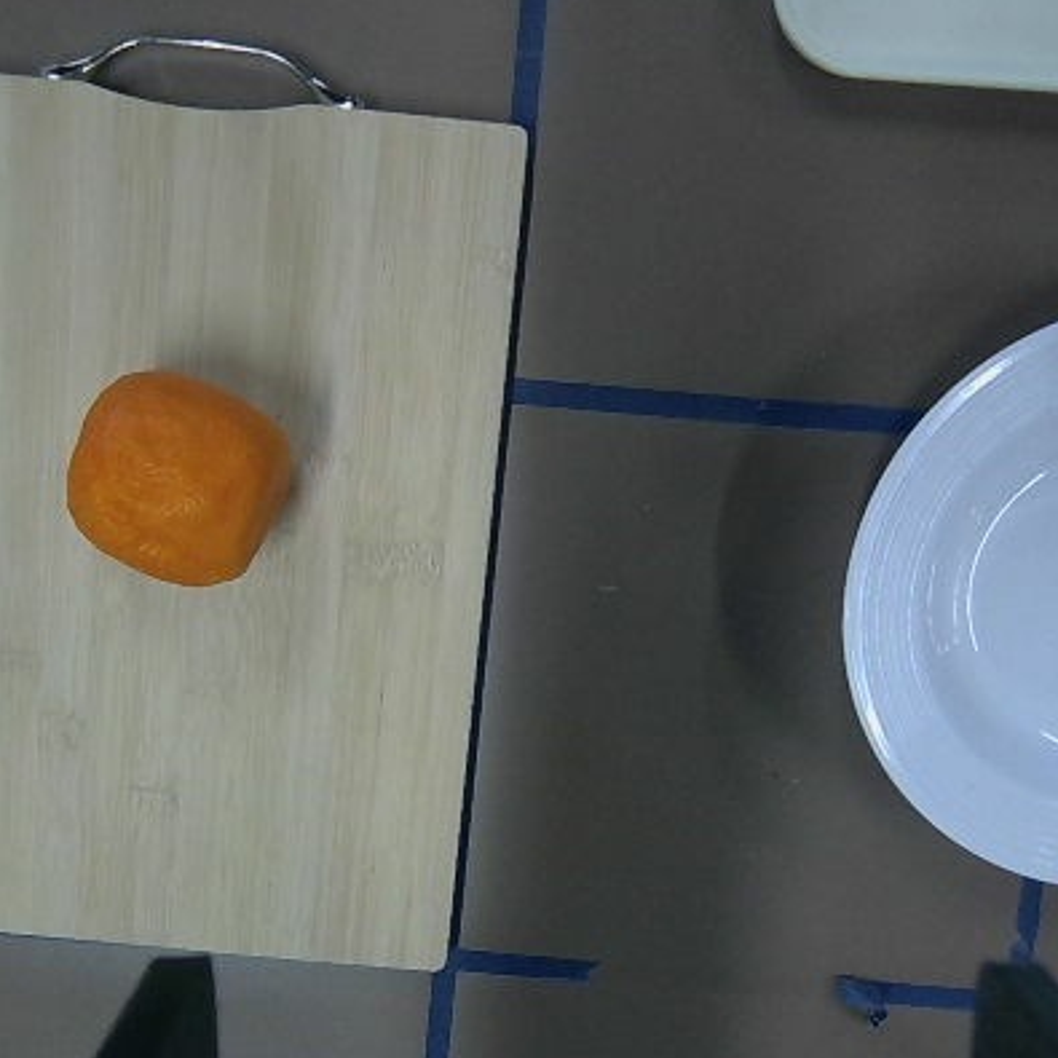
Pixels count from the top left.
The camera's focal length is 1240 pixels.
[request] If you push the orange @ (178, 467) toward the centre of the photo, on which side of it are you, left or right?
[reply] left
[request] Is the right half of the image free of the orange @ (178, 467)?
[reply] yes
